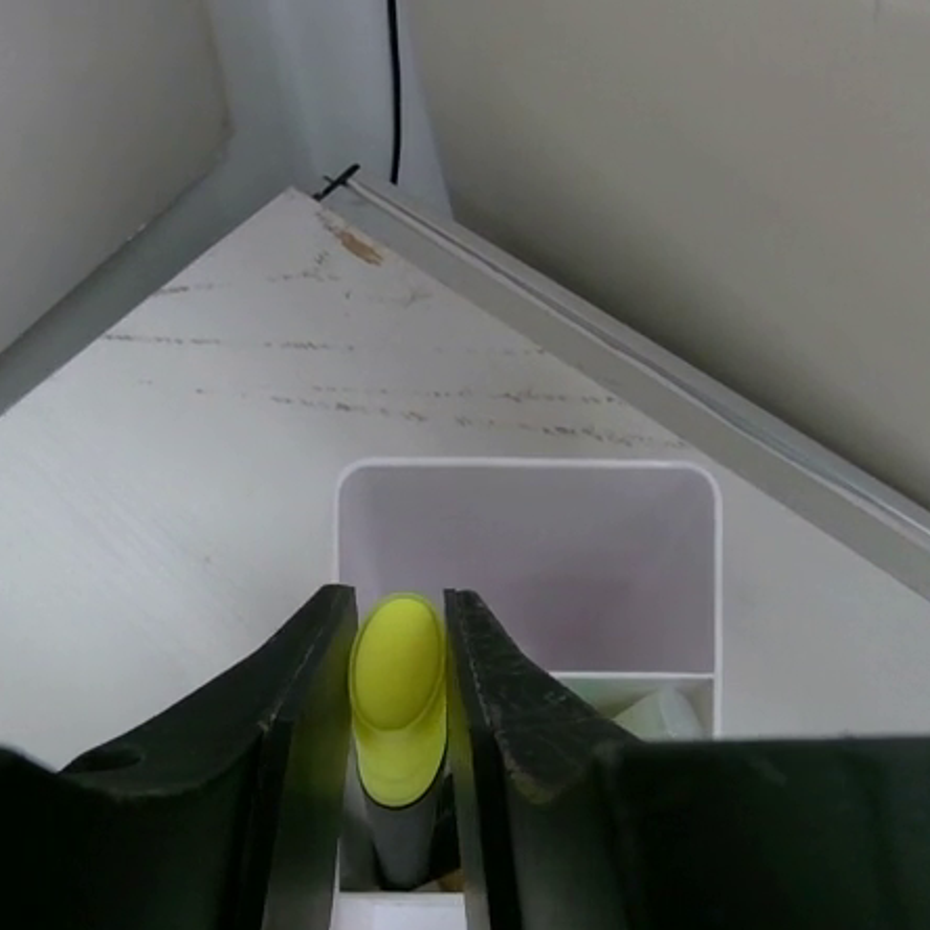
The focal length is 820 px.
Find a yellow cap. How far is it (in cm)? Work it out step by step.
Position in the image: (396, 665)
Opposite edges: (397, 595), (397, 805)
Apparent size = 805 - 595 = 210 px
True size: about 3.4 cm
Depth = focal length * true size / apparent size = 820 * 3.4 / 210 = 13.3 cm
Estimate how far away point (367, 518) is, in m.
0.220
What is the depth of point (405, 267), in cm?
41.1
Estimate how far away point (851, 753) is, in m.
0.034
